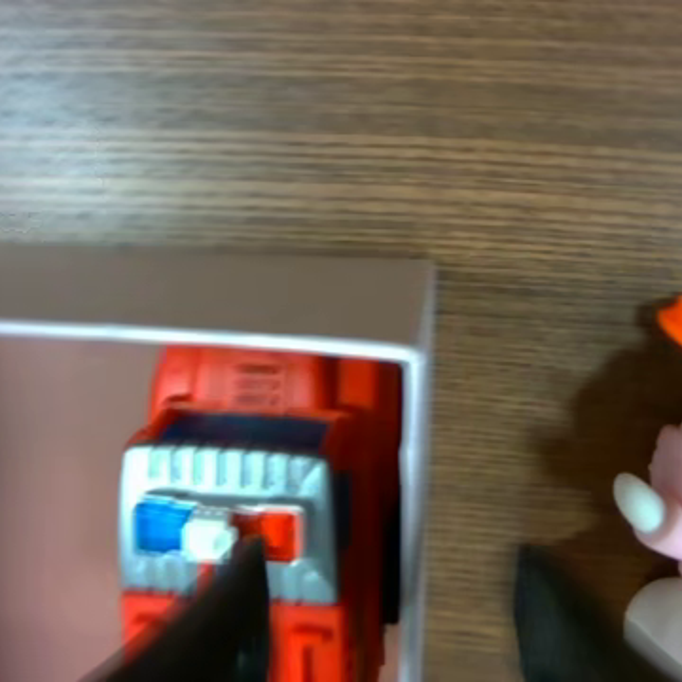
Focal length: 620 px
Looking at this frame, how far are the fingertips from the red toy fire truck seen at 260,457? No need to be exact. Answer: Approximately 3 cm.
